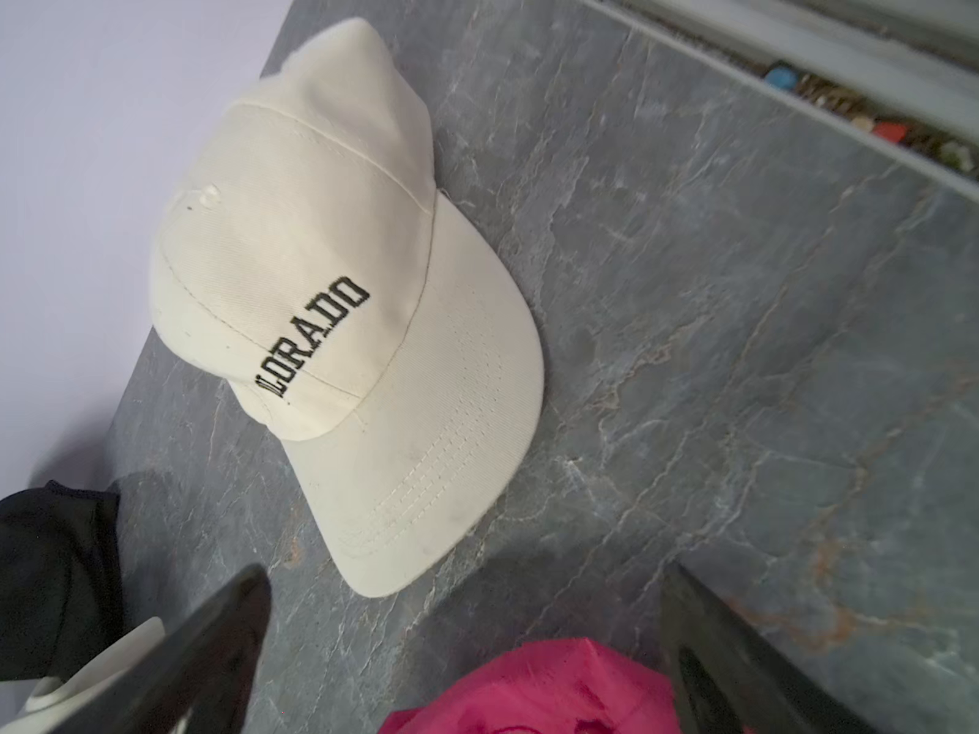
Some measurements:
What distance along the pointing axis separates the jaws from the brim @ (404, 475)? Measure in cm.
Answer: About 9.0 cm along the axis.
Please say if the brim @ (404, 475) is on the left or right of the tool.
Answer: Left, I think.
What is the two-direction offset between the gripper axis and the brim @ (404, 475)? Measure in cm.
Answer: The gripper should go 2.7 cm left and 4.7 cm down.
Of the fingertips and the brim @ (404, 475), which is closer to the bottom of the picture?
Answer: The fingertips are closer to the bottom edge than the brim @ (404, 475).
